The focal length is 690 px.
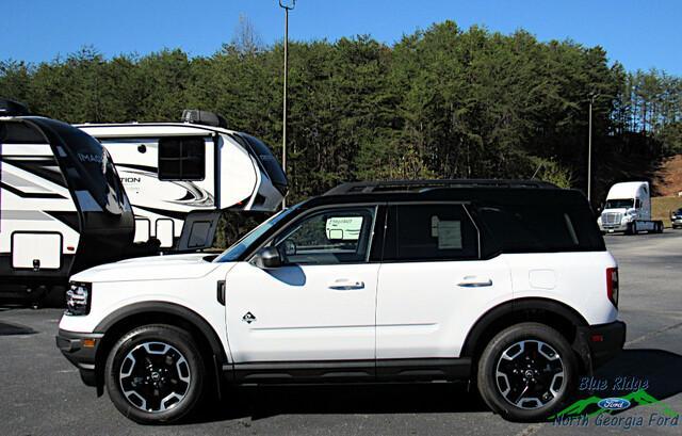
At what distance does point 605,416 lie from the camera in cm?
567

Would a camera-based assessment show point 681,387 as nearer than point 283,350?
No

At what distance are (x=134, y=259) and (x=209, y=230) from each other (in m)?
9.96

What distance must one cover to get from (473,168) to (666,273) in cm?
3651

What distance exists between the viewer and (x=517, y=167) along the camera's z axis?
5791cm

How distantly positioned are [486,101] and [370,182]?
50.7m

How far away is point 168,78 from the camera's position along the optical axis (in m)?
52.3

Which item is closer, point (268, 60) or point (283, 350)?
point (283, 350)

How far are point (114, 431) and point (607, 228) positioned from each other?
41094 millimetres

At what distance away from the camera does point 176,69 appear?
176 feet

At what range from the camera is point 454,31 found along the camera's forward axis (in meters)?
62.8

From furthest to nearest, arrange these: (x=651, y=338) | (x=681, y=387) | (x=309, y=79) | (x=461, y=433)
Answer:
(x=309, y=79), (x=651, y=338), (x=681, y=387), (x=461, y=433)

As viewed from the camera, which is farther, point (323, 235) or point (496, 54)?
point (496, 54)

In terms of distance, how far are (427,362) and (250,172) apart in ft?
36.0

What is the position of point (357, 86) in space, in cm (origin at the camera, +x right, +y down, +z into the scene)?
(116, -924, 4884)

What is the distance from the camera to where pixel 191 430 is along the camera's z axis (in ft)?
17.6

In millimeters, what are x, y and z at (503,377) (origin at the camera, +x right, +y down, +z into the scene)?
(1284, 1263, 5473)

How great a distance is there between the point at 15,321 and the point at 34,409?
517 cm

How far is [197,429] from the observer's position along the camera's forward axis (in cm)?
538

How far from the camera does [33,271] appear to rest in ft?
32.6

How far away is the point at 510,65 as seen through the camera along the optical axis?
56219 millimetres

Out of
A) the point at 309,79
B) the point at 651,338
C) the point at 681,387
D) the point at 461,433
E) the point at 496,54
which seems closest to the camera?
the point at 461,433

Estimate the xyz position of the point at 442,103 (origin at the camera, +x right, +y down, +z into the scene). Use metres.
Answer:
(7.29, -8.17, 49.66)
